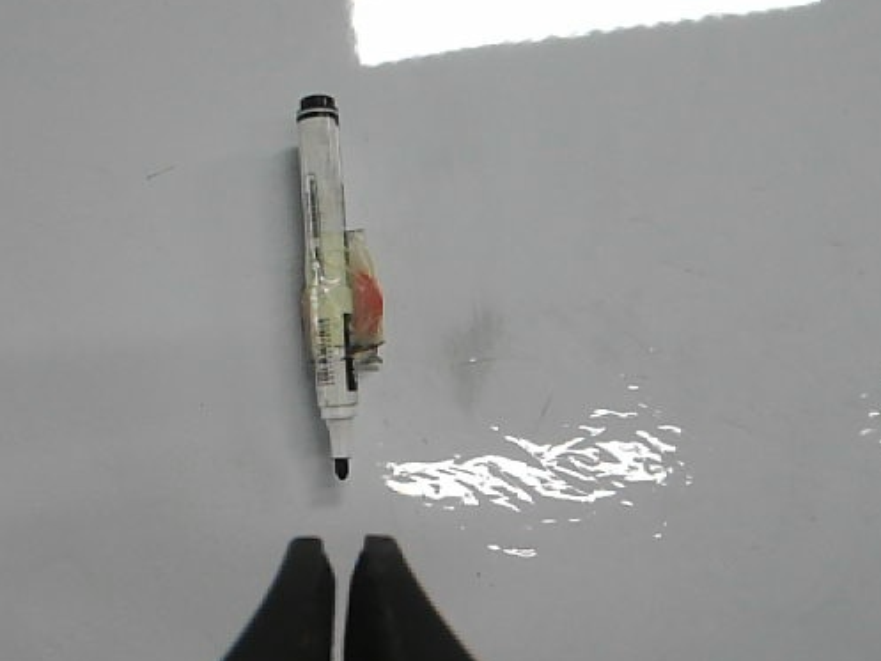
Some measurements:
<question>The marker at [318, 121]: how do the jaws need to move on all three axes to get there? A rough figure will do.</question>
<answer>left by 5 mm, up by 40 mm, forward by 219 mm</answer>
